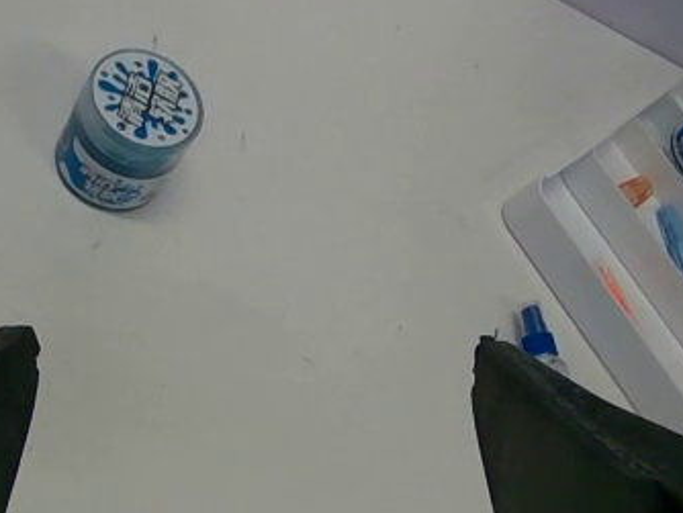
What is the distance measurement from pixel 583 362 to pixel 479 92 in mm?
237

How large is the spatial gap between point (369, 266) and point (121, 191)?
7.08 inches

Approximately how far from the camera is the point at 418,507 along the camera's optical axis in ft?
1.581

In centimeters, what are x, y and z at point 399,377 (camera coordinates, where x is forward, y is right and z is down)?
(51.5, 3.6, 7.7)

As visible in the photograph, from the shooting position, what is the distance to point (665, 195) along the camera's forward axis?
749 mm

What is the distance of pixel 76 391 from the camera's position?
0.401 metres

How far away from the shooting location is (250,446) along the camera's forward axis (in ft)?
1.446

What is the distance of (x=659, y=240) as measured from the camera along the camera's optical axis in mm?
731

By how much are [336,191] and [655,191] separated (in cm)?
35.0

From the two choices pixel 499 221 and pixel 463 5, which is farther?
pixel 463 5

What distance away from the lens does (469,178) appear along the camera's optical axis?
2.070ft

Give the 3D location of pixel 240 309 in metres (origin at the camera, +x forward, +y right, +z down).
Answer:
(0.473, -0.060, 0.032)

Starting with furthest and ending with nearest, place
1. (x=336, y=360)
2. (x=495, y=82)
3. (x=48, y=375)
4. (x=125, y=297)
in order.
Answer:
(x=495, y=82) > (x=336, y=360) > (x=125, y=297) > (x=48, y=375)

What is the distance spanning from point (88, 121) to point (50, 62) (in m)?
0.098

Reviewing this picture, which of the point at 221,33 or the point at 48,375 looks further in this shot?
the point at 221,33

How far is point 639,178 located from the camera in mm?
747

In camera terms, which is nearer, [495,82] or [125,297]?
[125,297]

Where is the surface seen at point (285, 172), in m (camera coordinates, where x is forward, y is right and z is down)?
(0.535, -0.038, -0.056)

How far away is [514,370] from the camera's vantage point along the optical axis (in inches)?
4.87

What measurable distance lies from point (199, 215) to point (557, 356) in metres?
0.269

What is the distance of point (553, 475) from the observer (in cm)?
10.5

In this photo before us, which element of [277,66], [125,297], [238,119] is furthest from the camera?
[277,66]

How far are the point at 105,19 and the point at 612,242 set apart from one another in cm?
43.5
